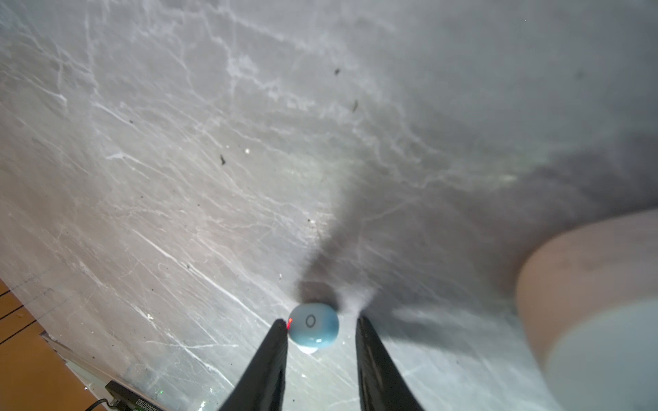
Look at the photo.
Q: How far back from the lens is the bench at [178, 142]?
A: about 9.0 cm
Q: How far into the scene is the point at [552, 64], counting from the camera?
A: about 4.4 cm
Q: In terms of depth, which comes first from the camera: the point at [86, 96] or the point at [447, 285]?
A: the point at [447, 285]
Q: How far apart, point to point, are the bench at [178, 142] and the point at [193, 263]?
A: about 6.5 cm
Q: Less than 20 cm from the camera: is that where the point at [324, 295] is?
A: yes
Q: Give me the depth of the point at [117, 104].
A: about 9.4 cm
